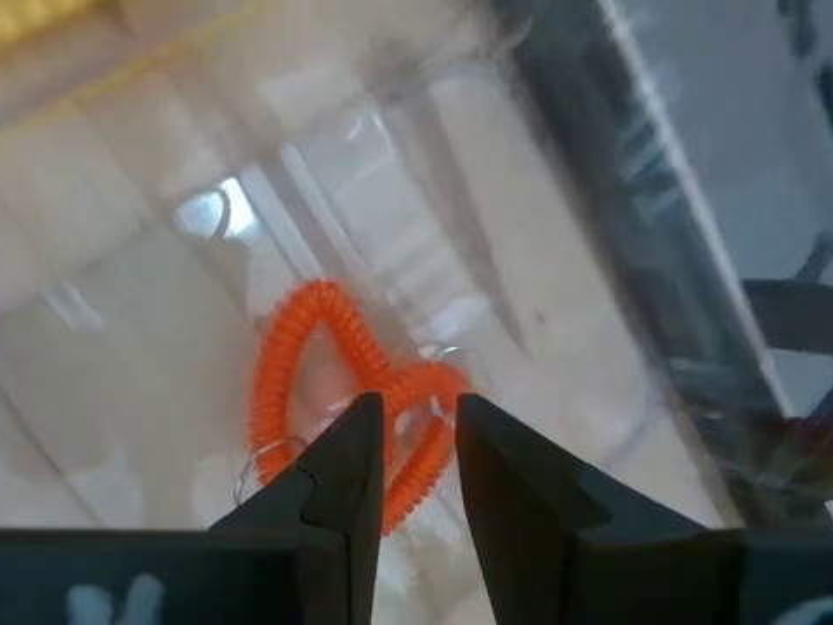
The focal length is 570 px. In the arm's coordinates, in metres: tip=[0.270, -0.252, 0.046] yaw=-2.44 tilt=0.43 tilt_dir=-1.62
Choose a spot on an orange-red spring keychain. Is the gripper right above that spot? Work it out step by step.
Orange-red spring keychain: pixel (420, 382)
Going straight down, the gripper lands at: (353, 372)
Error right in the picture ≈ 0.019 m
Error up in the picture ≈ -0.004 m
Picture right, in the arm's axes = (cos(yaw), sin(yaw)) = (cos(-2.44), sin(-2.44)) = (-0.764, -0.645)
Picture up, in the arm's axes = (-sin(yaw), cos(yaw)) = (0.645, -0.764)
Move = error right × picture right + error up × picture up = 0.019 × (-0.764, -0.645) + (-0.004) × (0.645, -0.764) = (-0.017, -0.009) m
Target = tip + move = (0.270, -0.252) + (-0.017, -0.009) = (0.253, -0.261) m
Distance to move = √((-0.017)² + (-0.009)²) = 0.019 m
Lined up (within 0.02 m)? 0.019 < 0.02, so yes
